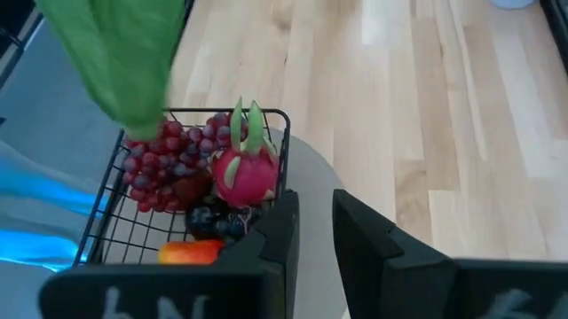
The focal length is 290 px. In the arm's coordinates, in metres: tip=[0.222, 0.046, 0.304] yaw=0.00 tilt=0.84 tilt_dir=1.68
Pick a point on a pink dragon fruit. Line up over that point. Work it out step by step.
Pink dragon fruit: at (244, 174)
Spot straight below the gripper: (317, 279)
Gap right in the image ≈ -0.081 m
Gap up in the image ≈ 0.110 m
Image right, in the arm's axes = (cos(yaw), sin(yaw)) = (cos(0.00), sin(0.00)) = (1.000, 0.000)
Image up, in the arm's axes = (-sin(yaw), cos(yaw)) = (0.000, 1.000)
Move = gap right · image right + gap up · image up = -0.081 · (1.000, 0.000) + 0.110 · (0.000, 1.000) = (-0.081, 0.110) m
New position = tip + move = (0.222, 0.046) + (-0.081, 0.110) = (0.141, 0.156) m
Length of the move = √((-0.081)² + 0.110²) = 0.137 m
Already lined up (within 0.02 m)? 0.137 ≥ 0.02, so no
